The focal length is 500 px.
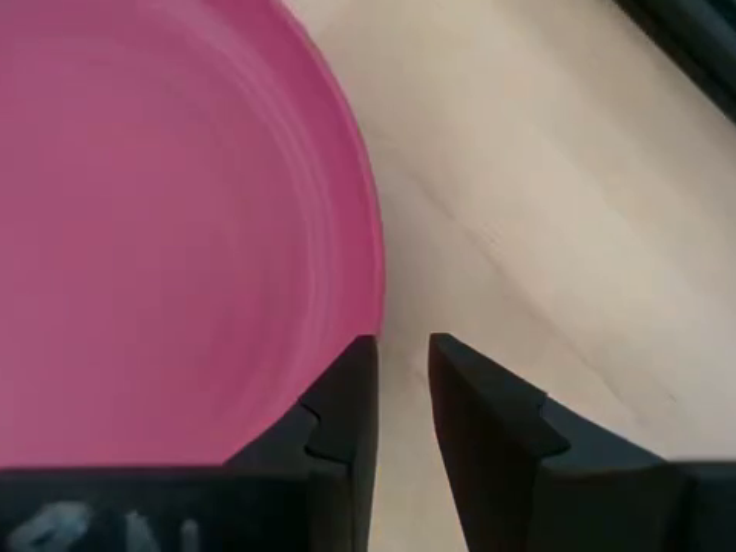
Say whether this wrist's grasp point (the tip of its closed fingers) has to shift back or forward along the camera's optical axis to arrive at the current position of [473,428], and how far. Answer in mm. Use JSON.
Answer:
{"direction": "back", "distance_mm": 28}

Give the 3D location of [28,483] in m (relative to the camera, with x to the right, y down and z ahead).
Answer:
(-0.023, 0.014, 0.033)

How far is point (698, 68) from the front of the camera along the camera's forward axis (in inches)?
7.32

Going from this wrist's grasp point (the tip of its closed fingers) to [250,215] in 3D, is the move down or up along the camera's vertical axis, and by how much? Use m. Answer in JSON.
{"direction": "up", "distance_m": 0.041}

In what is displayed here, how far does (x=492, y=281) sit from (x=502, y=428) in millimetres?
124

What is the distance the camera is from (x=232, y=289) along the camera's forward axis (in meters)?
0.185

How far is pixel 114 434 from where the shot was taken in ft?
0.607

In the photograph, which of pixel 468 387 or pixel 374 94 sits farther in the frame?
pixel 374 94

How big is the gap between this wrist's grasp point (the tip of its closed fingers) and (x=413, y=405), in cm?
8.5

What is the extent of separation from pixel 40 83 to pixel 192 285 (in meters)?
0.096

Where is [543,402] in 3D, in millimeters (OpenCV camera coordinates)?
(27, 19, 76)

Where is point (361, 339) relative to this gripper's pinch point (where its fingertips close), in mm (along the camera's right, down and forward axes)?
(-10, -6, -6)

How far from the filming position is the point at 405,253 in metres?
0.189

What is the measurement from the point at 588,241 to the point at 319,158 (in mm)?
105

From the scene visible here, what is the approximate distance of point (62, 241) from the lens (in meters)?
0.185

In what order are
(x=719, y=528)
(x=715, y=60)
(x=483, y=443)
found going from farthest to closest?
(x=715, y=60) → (x=483, y=443) → (x=719, y=528)

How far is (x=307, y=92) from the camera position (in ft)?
0.586

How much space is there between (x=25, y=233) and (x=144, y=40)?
8.5 centimetres

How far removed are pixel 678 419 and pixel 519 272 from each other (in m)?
0.082

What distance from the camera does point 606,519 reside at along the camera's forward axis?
0.158ft

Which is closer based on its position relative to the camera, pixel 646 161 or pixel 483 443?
pixel 483 443

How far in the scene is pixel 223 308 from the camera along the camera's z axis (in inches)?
7.31

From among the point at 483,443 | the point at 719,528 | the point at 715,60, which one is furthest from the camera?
the point at 715,60

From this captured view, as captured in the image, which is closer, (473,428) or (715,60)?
(473,428)

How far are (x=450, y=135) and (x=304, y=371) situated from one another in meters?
0.104

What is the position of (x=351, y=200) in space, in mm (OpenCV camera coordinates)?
(-6, -27, 180)

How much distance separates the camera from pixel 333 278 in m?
0.182
